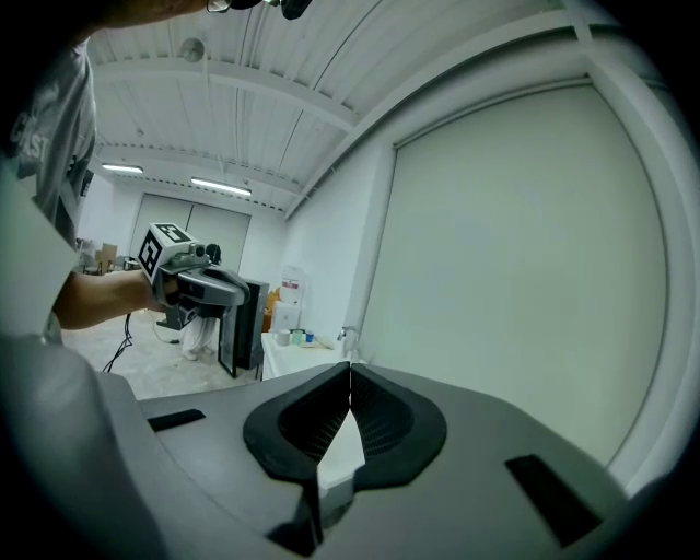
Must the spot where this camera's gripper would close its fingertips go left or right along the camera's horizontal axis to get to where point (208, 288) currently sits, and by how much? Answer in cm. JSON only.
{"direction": "left", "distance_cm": 19.3}

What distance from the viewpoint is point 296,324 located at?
1904 millimetres

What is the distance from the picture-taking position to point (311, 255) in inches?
79.89

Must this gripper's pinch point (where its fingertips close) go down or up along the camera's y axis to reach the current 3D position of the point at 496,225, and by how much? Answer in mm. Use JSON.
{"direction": "up", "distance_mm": 298}

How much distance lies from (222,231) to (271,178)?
2.252 meters

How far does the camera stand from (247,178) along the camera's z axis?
2.271 meters

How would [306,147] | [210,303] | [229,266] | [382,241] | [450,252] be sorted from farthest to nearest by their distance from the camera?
[229,266]
[306,147]
[382,241]
[450,252]
[210,303]

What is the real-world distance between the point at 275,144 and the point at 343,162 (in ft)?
3.272

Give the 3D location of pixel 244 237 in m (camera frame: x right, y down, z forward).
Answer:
(-2.829, -1.132, 3.824)

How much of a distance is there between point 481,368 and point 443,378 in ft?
0.612

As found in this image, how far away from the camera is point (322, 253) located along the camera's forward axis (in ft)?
5.607

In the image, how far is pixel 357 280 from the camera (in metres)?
1.149

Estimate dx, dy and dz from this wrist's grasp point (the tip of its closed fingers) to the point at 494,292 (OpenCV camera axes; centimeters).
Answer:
(59.1, -0.6, 45.2)

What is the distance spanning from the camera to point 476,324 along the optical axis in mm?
597

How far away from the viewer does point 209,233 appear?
3.349 meters

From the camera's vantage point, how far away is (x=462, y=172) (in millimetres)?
735

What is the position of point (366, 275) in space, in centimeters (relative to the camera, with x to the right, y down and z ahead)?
(10.3, -4.3, 118.4)

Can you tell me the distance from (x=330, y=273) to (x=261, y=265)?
3419 millimetres

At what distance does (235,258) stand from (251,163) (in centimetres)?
250.9

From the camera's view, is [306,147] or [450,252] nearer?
[450,252]

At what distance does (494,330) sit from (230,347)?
2074 mm

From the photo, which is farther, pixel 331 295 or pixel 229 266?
pixel 229 266

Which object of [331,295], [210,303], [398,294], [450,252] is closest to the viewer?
[210,303]

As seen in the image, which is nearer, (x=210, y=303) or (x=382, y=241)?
(x=210, y=303)

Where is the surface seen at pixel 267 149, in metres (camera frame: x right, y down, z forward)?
(-1.194, -1.850, 1.812)

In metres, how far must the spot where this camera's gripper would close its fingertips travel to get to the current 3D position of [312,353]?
1.016

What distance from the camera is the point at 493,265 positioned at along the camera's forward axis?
0.576m
